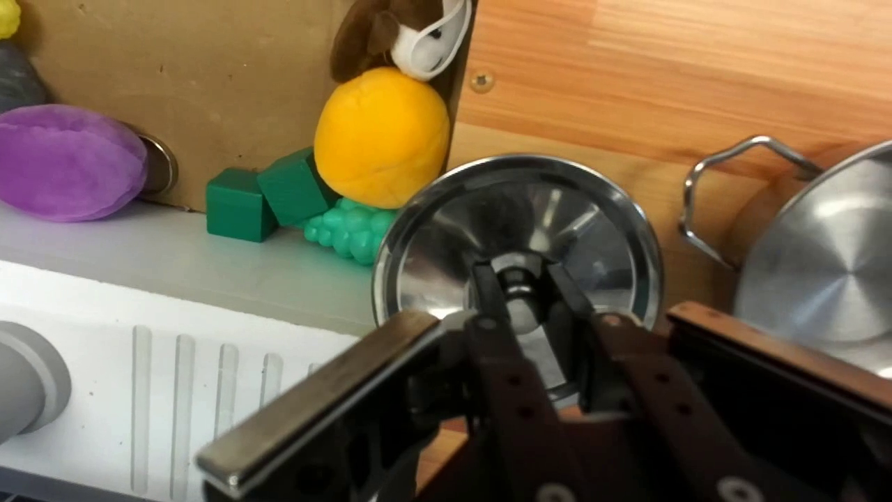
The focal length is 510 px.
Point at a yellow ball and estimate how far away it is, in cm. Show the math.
Location: (382, 130)
Endpoints: (359, 201), (405, 75)
Apparent size = sqrt((405 - 359)**2 + (201 - 75)**2) = 134 px
Physical size ~ 5.8 cm
Depth = focal length * physical size / apparent size = 510 * 5.8 / 134 = 22.1 cm
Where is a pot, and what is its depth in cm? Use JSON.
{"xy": [806, 246], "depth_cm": 15.8}
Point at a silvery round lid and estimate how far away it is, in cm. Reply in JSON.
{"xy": [516, 208], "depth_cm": 17.1}
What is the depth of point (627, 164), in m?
0.175
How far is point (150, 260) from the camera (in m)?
0.233
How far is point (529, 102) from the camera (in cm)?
17.2
